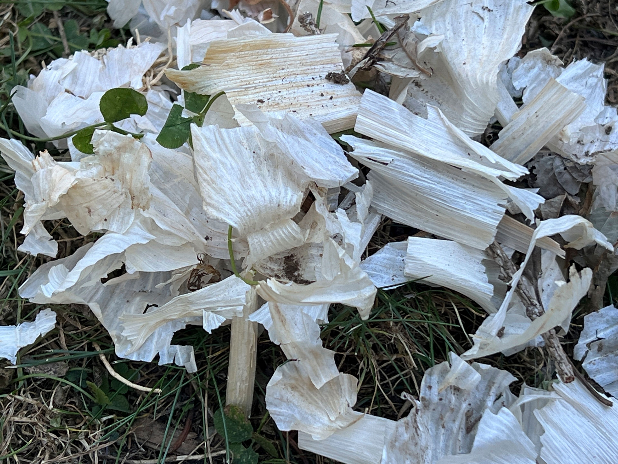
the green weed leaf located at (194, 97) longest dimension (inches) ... 0.7
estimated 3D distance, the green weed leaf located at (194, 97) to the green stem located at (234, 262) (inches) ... 2.5
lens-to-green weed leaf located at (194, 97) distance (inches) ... 10.8
